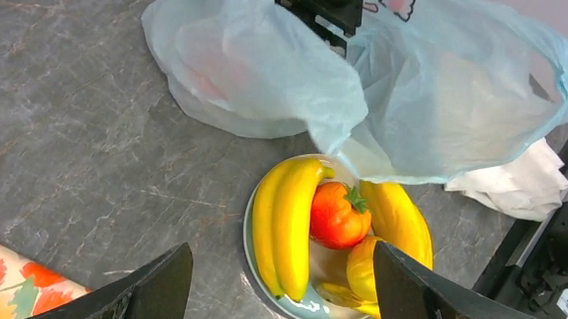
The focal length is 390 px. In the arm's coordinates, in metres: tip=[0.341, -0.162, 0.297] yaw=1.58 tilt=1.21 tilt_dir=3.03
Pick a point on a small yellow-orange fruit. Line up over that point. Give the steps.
Small yellow-orange fruit: at (361, 266)
Where the gripper would land: (202, 301)
Error right in the picture ≈ 0.140 m
Error up in the picture ≈ 0.029 m
Picture right, in the arm's axes = (cos(yaw), sin(yaw)) = (cos(1.58), sin(1.58)) = (-0.009, 1.000)
Picture up, in the arm's axes = (-sin(yaw), cos(yaw)) = (-1.000, -0.009)
Move = error right × picture right + error up × picture up = 0.140 × (-0.009, 1.000) + 0.029 × (-1.000, -0.009) = (-0.030, 0.140) m
Target = tip + move = (0.341, -0.162) + (-0.030, 0.140) = (0.311, -0.022) m
Length of the move = √((-0.030)² + 0.140²) = 0.143 m
Already lined up (within 0.02 m)? 0.143 ≥ 0.02, so no
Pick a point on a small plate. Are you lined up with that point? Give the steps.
Small plate: at (300, 311)
Where the gripper would land: (202, 301)
Error right in the picture ≈ 0.107 m
Error up in the picture ≈ -0.010 m
Picture right, in the arm's axes = (cos(yaw), sin(yaw)) = (cos(1.58), sin(1.58)) = (-0.009, 1.000)
Picture up, in the arm's axes = (-sin(yaw), cos(yaw)) = (-1.000, -0.009)
Move = error right × picture right + error up × picture up = 0.107 × (-0.009, 1.000) + (-0.010) × (-1.000, -0.009) = (0.009, 0.107) m
Target = tip + move = (0.341, -0.162) + (0.009, 0.107) = (0.350, -0.055) m
Length of the move = √(0.009² + 0.107²) = 0.107 m
Lined up (within 0.02 m)? 0.107 ≥ 0.02, so no
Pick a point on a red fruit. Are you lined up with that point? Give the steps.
Red fruit: at (339, 215)
Where the gripper would land: (202, 301)
Error right in the picture ≈ 0.126 m
Error up in the picture ≈ 0.083 m
Picture right, in the arm's axes = (cos(yaw), sin(yaw)) = (cos(1.58), sin(1.58)) = (-0.009, 1.000)
Picture up, in the arm's axes = (-sin(yaw), cos(yaw)) = (-1.000, -0.009)
Move = error right × picture right + error up × picture up = 0.126 × (-0.009, 1.000) + 0.083 × (-1.000, -0.009) = (-0.084, 0.125) m
Target = tip + move = (0.341, -0.162) + (-0.084, 0.125) = (0.257, -0.037) m
Length of the move = √((-0.084)² + 0.125²) = 0.151 m
Lined up (within 0.02 m)? 0.151 ≥ 0.02, so no
